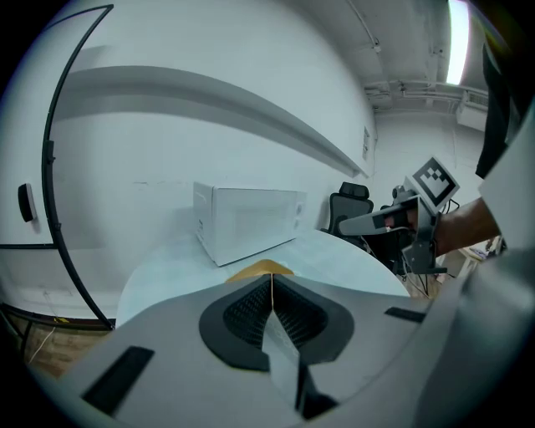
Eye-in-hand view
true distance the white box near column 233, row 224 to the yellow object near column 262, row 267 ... 154 mm.
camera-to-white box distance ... 367 mm.
